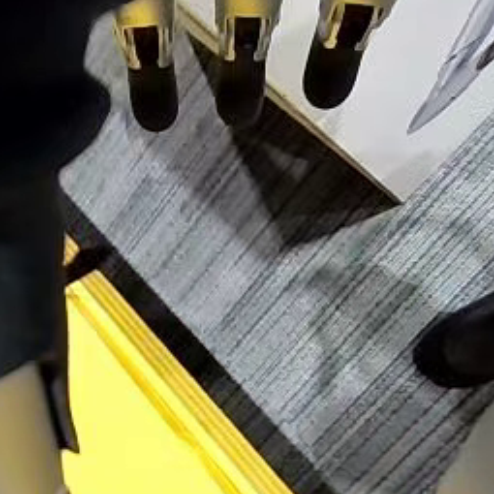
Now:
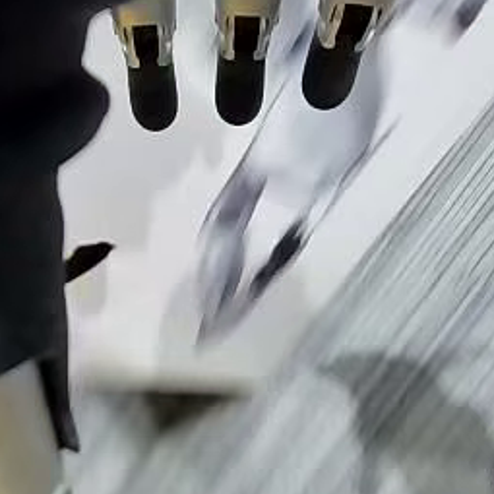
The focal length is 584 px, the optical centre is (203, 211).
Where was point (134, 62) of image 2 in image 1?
on the gripper
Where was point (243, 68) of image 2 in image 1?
on the gripper
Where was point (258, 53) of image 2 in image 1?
on the gripper
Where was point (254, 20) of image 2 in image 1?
on the gripper
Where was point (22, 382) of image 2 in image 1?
on the gripper
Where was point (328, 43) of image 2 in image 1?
on the gripper
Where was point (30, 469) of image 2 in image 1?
on the gripper
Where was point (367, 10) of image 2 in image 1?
on the gripper
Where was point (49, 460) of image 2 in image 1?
on the gripper
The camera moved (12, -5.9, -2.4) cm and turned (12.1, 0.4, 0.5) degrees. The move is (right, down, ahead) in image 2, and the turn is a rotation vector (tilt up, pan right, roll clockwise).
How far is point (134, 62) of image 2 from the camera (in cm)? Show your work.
Match in image 1: it moves with the camera, so can't triangulate
Depth by eye ≈ 14.6 cm
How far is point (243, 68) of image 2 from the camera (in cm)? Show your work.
Match in image 1: it moves with the camera, so can't triangulate
Depth by eye ≈ 16.2 cm
